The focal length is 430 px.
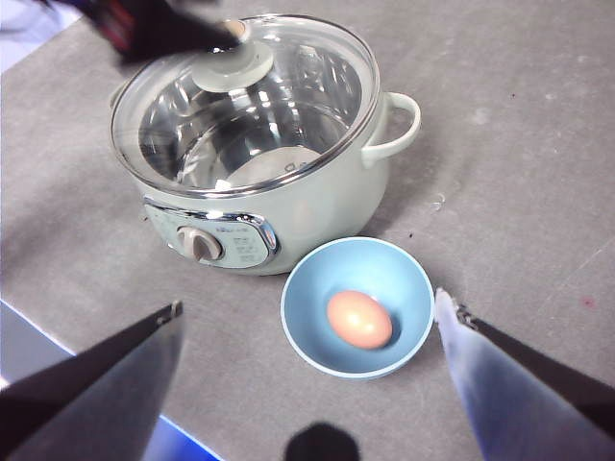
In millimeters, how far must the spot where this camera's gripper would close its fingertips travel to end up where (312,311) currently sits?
248

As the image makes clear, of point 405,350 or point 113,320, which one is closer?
point 405,350

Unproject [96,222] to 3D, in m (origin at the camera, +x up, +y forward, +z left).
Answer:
(0.008, 0.511, 0.256)

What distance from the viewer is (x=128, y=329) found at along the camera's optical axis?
0.277ft

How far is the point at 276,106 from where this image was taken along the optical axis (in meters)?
0.482

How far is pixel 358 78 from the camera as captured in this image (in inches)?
15.15

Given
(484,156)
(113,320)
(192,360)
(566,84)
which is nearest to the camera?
(192,360)

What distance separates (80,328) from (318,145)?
307mm

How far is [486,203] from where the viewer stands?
442 mm

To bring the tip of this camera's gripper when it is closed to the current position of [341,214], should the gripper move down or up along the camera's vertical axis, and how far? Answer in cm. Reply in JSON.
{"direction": "up", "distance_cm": 3.8}

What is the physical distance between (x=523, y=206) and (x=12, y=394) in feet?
1.474

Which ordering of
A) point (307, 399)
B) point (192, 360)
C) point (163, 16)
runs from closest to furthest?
point (163, 16) → point (307, 399) → point (192, 360)

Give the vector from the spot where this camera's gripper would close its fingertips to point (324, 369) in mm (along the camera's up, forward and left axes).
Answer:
(-75, 177, -7)

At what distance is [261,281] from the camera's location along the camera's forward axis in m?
0.429

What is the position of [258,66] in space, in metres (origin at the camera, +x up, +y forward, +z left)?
(0.132, 0.353, 0.046)

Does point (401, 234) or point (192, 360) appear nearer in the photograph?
point (192, 360)

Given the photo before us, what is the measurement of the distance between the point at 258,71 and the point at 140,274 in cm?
24.6

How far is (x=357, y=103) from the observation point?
38.9cm

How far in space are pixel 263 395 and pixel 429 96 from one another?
1.744ft

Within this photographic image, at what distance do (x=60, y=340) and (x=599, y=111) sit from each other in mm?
619

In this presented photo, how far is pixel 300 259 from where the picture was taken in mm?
390

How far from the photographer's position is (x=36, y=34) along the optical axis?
0.803 m

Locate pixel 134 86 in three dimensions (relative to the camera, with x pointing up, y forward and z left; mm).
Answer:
(135, 412, 171)

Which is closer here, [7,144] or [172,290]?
[172,290]

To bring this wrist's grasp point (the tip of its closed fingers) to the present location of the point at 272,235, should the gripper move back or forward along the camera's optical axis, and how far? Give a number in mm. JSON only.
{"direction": "forward", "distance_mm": 217}

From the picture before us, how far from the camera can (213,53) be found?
34.4cm

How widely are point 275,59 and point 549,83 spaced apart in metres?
0.333
